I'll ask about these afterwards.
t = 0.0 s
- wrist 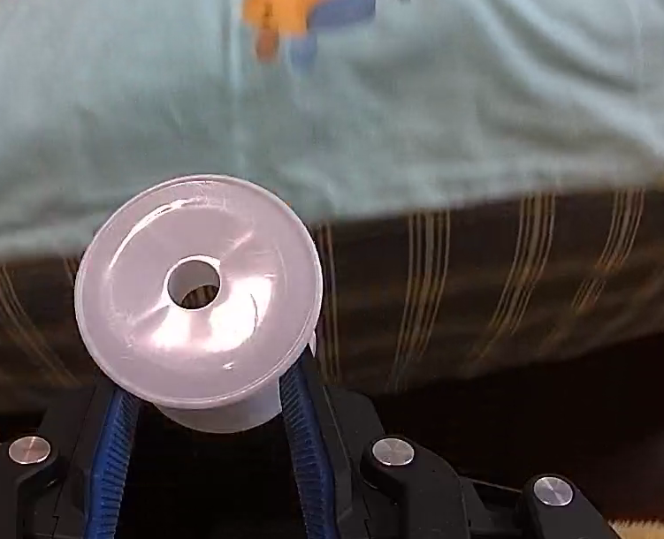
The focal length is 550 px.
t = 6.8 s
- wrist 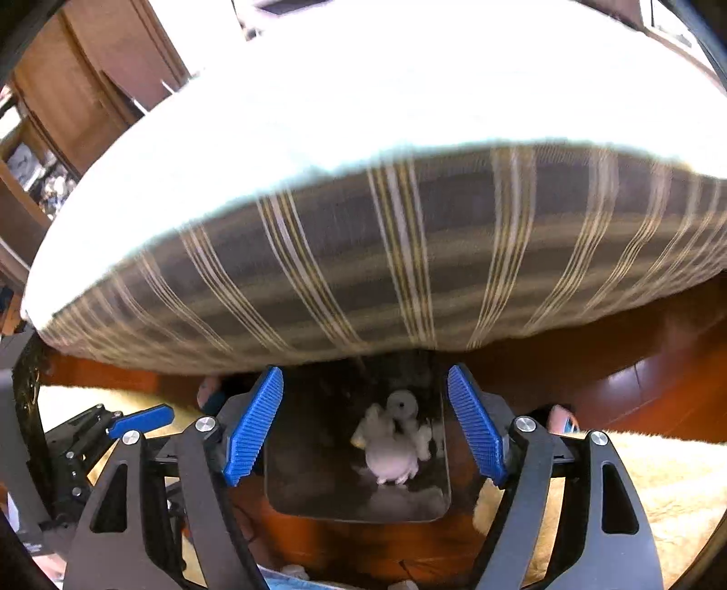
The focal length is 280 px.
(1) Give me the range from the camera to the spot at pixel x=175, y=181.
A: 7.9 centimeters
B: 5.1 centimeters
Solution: A
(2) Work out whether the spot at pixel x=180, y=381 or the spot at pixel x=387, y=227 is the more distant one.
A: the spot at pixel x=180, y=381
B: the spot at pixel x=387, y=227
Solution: A
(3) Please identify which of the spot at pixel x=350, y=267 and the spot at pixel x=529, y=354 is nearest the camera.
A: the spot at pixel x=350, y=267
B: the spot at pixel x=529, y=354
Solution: A
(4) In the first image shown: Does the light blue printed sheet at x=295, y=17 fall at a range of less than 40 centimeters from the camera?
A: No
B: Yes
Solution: B
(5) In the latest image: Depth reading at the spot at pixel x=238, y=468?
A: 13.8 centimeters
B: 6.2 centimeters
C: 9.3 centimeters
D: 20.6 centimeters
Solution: B
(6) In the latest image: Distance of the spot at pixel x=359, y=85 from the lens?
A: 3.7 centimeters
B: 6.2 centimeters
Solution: B
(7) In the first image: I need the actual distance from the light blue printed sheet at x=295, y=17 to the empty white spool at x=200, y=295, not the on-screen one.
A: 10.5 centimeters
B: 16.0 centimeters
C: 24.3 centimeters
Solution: A
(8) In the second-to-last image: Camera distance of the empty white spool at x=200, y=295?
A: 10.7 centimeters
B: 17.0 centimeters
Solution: A
